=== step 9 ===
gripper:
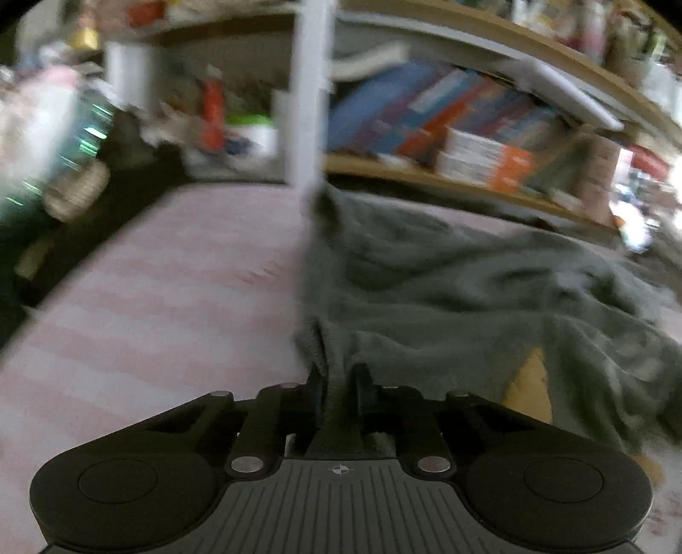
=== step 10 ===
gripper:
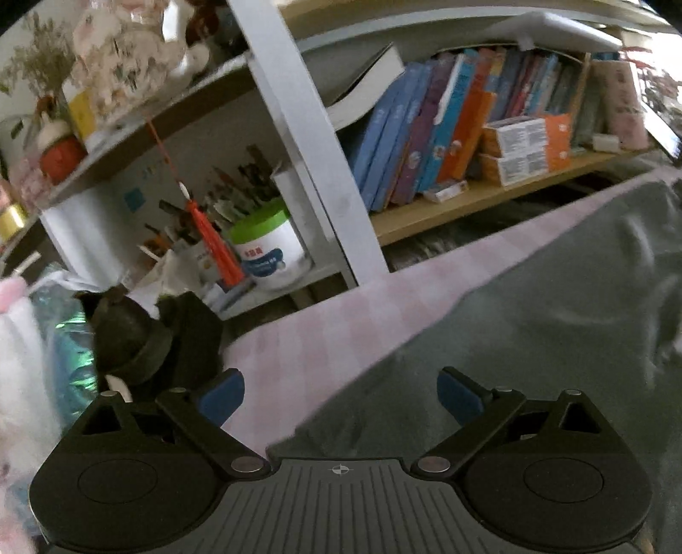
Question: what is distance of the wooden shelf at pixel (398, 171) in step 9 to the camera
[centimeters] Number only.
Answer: 46.3

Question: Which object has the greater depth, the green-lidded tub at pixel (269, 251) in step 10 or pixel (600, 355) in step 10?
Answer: green-lidded tub at pixel (269, 251) in step 10

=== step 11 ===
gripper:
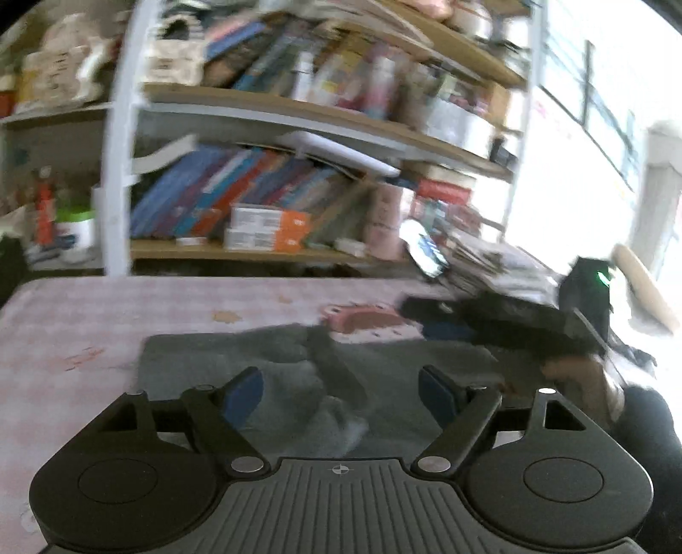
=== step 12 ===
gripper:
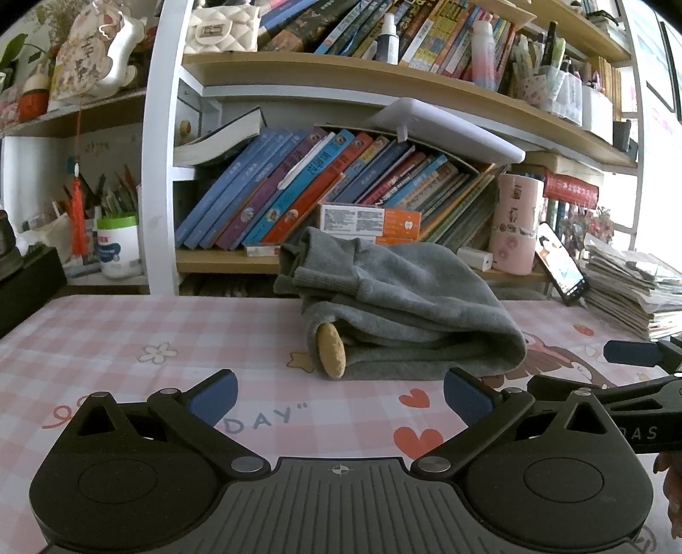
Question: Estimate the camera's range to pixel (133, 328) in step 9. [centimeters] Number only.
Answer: 19.6

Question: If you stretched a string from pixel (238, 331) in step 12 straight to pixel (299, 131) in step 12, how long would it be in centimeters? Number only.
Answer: 30.7

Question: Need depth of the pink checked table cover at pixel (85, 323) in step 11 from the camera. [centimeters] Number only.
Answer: 31.1

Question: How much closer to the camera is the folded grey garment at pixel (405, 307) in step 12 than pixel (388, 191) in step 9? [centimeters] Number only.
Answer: 27.2

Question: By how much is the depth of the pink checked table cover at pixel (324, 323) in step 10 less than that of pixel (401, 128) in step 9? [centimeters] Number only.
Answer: 13.5

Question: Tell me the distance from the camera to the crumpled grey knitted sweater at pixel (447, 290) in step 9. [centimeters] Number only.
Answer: 19.5

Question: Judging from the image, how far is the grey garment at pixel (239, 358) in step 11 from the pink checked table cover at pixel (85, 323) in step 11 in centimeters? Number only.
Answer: 25.9

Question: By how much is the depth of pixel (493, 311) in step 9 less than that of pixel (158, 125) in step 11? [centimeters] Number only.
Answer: 39.1

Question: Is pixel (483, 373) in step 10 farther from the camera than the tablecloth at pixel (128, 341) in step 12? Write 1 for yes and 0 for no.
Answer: 0

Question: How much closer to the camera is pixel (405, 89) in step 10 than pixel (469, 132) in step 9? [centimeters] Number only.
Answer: 11.7

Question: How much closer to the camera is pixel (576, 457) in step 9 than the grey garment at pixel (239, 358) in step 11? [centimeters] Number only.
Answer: 19.1

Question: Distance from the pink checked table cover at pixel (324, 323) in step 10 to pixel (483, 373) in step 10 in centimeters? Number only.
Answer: 18.7

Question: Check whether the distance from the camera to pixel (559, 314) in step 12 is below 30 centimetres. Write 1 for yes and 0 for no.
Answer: 0

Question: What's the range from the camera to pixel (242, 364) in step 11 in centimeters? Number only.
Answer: 23.7

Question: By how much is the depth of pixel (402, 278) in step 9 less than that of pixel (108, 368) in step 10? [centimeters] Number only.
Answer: 4.7

